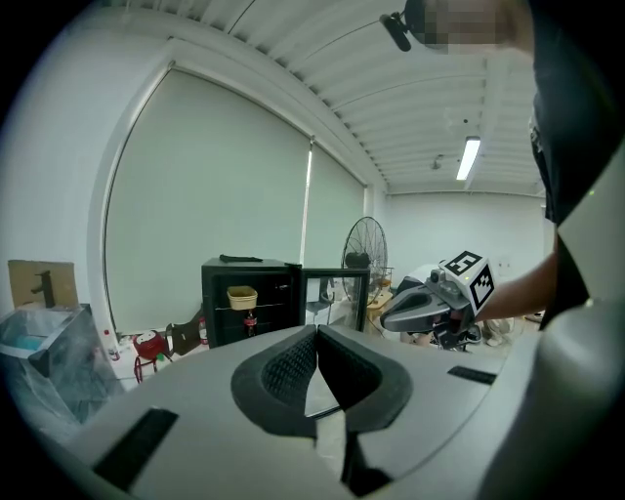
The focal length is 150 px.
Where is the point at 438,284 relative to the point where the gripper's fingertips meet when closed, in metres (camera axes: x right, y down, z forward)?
(0.199, 0.002, 0.090)

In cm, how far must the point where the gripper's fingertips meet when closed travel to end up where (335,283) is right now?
57.2

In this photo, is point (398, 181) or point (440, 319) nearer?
point (440, 319)

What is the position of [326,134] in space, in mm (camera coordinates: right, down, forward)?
(162, -1590, 1688)

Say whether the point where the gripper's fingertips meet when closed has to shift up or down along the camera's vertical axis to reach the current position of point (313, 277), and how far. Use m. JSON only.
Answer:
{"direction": "down", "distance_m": 0.057}

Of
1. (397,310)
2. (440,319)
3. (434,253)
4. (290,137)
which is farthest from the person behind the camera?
(434,253)

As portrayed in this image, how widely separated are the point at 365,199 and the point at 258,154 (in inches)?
95.44

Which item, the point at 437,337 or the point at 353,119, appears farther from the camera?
the point at 353,119

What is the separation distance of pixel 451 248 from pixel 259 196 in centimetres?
383.3

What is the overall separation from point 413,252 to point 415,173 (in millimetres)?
1799

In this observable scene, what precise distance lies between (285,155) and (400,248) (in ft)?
10.51

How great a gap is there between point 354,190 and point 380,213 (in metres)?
1.00

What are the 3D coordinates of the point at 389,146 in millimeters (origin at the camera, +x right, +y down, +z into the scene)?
(1268, -1781, 2046)

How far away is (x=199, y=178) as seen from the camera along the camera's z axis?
87.5 centimetres

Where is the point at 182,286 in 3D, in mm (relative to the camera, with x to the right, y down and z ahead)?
(-953, 255, 834)

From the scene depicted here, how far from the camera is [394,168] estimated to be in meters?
2.64

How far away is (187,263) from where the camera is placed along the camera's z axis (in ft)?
2.86

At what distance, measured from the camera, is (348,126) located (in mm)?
1768

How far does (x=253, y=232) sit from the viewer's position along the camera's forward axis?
126.3 centimetres

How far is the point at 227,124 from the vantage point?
36.75 inches

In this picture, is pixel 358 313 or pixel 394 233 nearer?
pixel 358 313

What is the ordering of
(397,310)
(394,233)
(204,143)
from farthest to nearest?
(394,233)
(204,143)
(397,310)

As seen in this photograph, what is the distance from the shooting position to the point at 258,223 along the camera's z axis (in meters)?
1.29

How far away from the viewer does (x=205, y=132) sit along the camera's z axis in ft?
2.69

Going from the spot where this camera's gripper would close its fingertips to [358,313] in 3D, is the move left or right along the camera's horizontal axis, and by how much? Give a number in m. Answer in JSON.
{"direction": "right", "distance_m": 0.223}

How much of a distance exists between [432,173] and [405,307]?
366.8cm

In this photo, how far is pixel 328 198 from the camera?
2044mm
